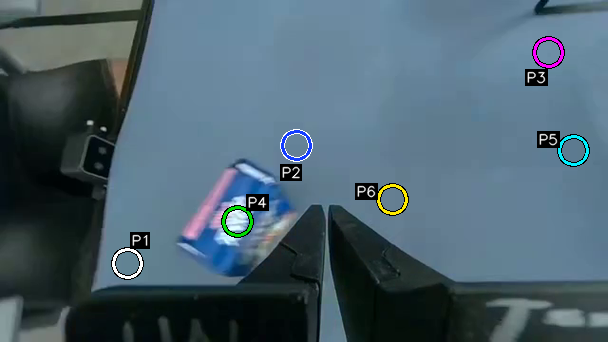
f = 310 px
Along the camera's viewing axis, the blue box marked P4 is 20.5 centimetres out.
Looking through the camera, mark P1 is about 33.5 centimetres away.
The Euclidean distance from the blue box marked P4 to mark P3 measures 39.4 centimetres.
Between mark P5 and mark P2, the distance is 28.7 centimetres.
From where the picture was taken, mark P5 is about 31.5 centimetres away.
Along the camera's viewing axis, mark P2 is 35.3 centimetres out.
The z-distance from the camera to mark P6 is 32.2 centimetres.
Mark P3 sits 35.1 centimetres from the camera.
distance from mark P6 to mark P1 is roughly 29.2 centimetres
